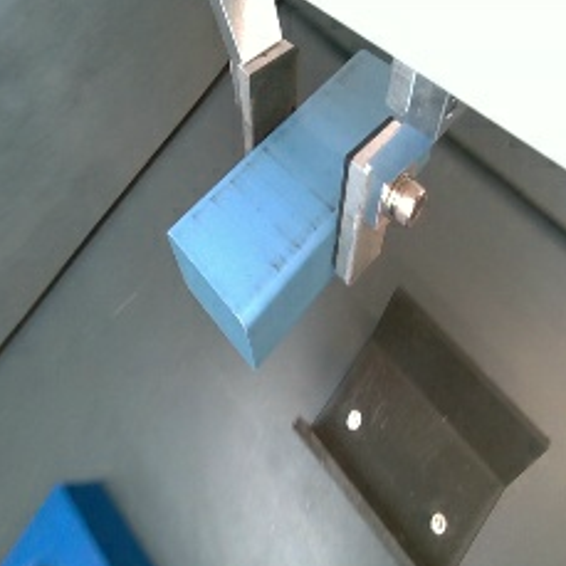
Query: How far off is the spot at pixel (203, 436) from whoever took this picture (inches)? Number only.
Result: 12.4
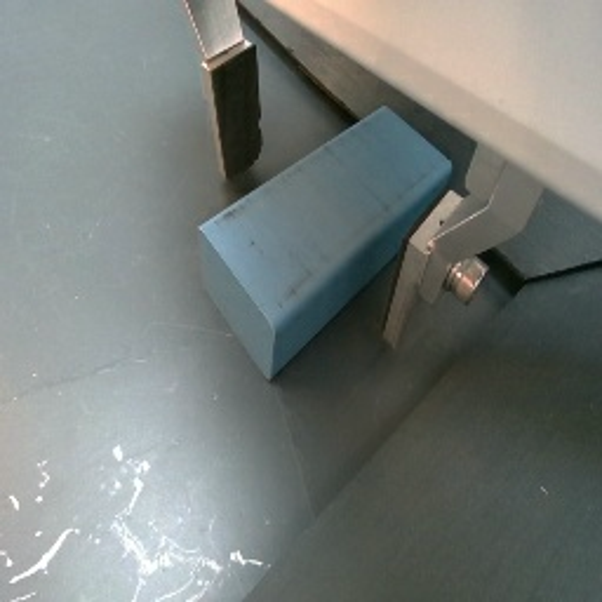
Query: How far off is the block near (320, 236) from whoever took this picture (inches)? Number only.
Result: 5.0
